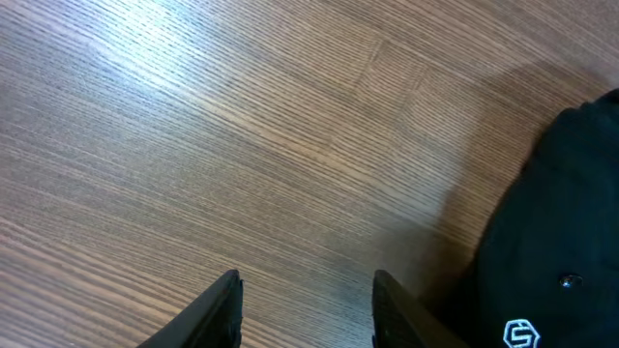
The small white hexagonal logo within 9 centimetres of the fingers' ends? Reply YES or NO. NO
